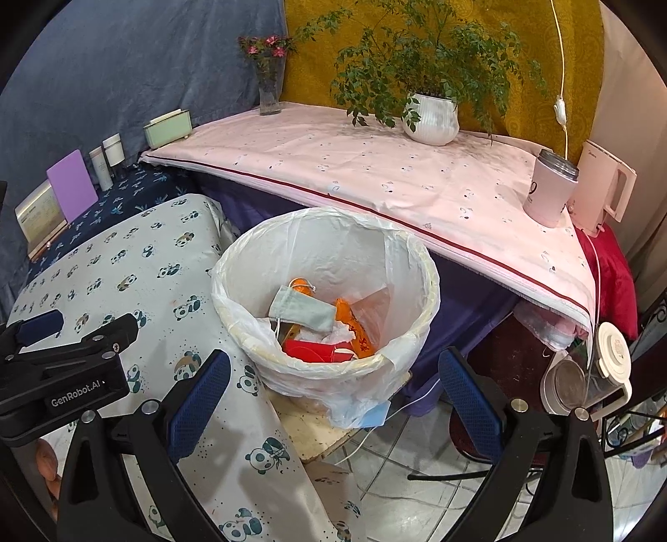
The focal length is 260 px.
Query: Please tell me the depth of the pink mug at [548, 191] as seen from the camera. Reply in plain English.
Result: From the lens, the pink mug at [548, 191] is about 30.5 cm away.
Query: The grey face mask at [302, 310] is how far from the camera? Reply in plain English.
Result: The camera sees the grey face mask at [302, 310] at a depth of 37.2 cm.
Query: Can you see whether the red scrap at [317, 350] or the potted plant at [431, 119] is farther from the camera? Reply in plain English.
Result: Of the red scrap at [317, 350] and the potted plant at [431, 119], the more remote from the camera is the potted plant.
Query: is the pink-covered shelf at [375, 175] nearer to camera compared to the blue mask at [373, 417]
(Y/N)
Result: N
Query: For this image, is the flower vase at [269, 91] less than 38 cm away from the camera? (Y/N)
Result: N
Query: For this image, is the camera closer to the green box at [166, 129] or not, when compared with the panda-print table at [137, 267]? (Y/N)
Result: N
